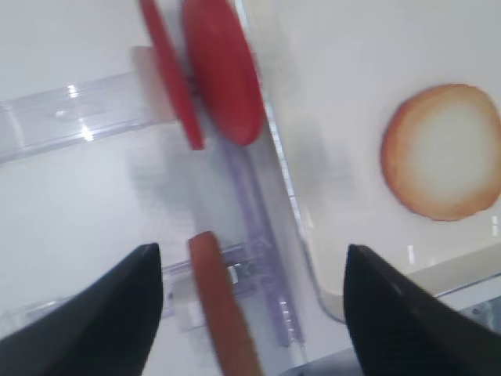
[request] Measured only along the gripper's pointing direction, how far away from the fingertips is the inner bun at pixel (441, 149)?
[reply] about 16.8 centimeters
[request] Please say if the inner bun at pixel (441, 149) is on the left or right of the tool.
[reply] right
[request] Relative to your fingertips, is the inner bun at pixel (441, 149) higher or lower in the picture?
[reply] higher
